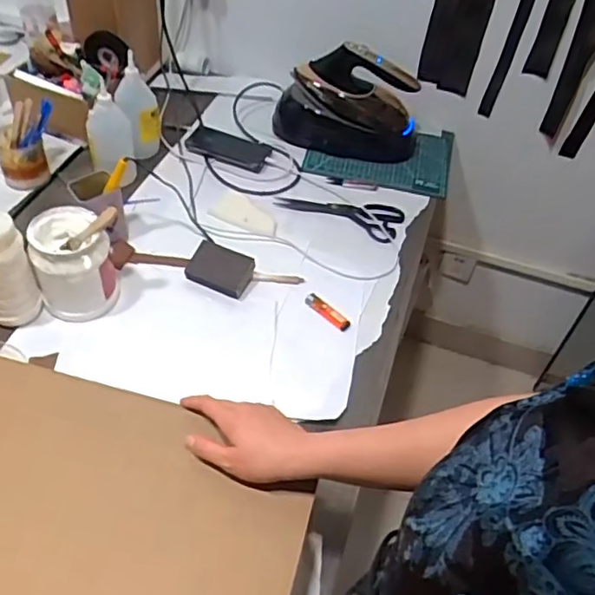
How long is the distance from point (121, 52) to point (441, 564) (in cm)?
127.8

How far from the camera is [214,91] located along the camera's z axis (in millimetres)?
1432

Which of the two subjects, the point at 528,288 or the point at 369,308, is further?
the point at 528,288

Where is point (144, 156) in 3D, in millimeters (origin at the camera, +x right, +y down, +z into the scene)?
(-309, -285, 1221)

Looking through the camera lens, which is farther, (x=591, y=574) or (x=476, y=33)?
(x=476, y=33)

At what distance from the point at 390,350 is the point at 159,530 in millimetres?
481

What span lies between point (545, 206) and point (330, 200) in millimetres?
622

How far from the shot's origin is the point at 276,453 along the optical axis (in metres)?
0.589

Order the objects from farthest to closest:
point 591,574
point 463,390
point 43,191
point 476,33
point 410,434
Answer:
point 463,390 → point 476,33 → point 43,191 → point 410,434 → point 591,574

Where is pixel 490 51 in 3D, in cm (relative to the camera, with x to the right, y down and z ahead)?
(41.1, -52.4, 128.9)

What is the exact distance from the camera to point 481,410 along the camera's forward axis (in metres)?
0.538

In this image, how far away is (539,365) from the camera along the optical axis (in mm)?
1883

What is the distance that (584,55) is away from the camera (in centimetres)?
123.2

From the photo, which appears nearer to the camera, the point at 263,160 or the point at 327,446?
the point at 327,446

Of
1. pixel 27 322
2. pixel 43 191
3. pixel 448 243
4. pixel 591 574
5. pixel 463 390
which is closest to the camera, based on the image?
pixel 591 574

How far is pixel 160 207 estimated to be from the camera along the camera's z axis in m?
1.126

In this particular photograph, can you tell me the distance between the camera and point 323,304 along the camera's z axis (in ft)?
3.305

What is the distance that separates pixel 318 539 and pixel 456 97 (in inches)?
39.76

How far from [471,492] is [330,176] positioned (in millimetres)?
1033

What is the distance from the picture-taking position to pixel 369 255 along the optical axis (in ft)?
3.608

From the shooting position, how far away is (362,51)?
3.988 ft

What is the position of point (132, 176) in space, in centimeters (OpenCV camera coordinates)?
(-30.9, -22.7, 113.2)

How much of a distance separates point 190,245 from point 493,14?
0.777 metres
